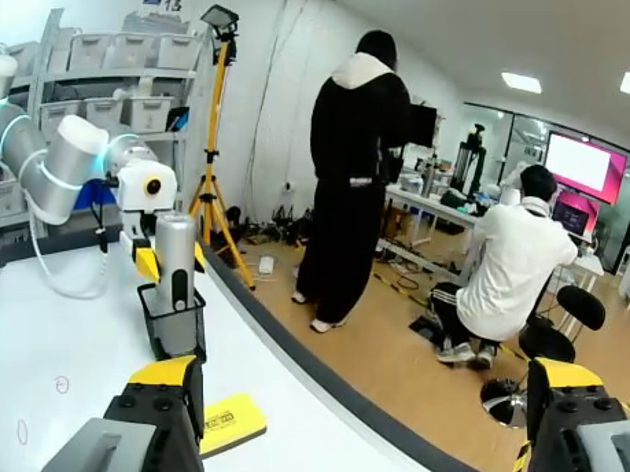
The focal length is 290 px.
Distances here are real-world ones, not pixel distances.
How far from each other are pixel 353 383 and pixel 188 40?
225.3cm

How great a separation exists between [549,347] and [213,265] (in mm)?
1345

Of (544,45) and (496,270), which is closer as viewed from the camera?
(496,270)

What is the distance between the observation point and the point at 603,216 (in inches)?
130.50

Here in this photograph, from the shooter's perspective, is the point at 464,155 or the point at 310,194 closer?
the point at 310,194

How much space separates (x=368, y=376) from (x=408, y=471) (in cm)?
121.2

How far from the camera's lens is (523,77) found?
3095mm

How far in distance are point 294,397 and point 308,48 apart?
10.613ft

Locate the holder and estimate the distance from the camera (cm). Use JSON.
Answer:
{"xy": [176, 321], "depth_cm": 31.0}

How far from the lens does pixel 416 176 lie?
2.133 m

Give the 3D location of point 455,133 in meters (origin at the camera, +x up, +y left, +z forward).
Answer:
(2.135, -2.798, 5.170)

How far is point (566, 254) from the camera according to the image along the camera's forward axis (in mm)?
983

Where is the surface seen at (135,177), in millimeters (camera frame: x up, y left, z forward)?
(75, 241, 325)

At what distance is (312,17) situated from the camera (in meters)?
2.526

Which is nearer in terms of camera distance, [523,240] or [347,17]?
[523,240]

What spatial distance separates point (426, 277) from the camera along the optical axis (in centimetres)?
244.1

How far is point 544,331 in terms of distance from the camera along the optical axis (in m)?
1.007

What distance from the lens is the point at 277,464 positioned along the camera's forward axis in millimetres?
233
